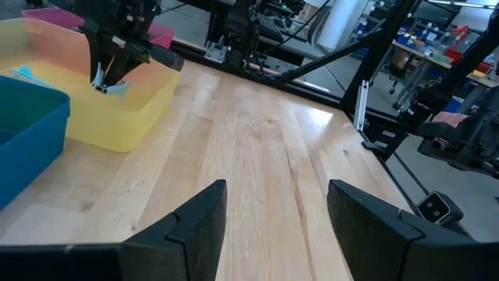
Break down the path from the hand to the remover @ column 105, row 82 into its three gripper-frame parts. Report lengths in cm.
22.3 cm to the left; 1.5 cm up; 27.4 cm forward
